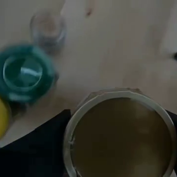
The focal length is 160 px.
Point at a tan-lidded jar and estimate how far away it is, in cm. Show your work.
Location: (120, 137)
Endpoints: (65, 132), (175, 132)
Apparent size = 175 - 65 = 110 px
True size: about 5.6 cm
Depth = focal length * true size / apparent size = 160 * 5.6 / 110 = 8.1 cm
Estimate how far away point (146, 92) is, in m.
0.275
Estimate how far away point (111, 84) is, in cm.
25.7
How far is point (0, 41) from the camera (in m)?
0.211
